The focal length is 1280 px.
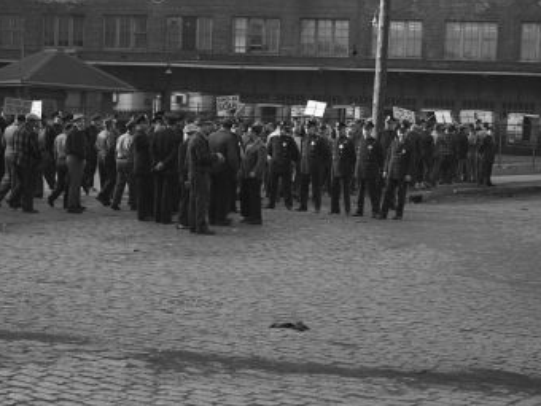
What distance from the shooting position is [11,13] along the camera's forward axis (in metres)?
75.8

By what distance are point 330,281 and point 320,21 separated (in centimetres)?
5792

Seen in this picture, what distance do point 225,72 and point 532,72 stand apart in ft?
57.8

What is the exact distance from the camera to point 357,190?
95.1 feet

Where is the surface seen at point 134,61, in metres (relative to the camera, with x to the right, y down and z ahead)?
(-7.87, -8.20, 74.00)

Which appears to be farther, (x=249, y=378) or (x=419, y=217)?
(x=419, y=217)

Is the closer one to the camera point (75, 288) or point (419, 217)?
point (75, 288)

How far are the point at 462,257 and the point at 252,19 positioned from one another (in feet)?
183

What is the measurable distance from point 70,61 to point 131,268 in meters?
29.3

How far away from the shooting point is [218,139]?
2234 cm

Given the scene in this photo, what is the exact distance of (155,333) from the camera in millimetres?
10928

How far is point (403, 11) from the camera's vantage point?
7112 cm

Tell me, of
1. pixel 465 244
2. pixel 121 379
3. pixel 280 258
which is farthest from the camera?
pixel 465 244

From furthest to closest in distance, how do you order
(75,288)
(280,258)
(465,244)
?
(465,244) > (280,258) > (75,288)

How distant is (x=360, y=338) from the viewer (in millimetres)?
11162

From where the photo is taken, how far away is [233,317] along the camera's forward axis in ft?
39.4

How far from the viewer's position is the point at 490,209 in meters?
30.6

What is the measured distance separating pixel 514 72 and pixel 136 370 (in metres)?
62.0

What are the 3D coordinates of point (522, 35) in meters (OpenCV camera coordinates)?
(13.78, -9.13, 69.50)

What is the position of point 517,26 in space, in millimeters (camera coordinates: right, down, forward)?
(13498, -9636, 69386)

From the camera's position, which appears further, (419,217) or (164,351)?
(419,217)

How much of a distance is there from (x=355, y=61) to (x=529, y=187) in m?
32.0

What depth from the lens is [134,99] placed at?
74.2m
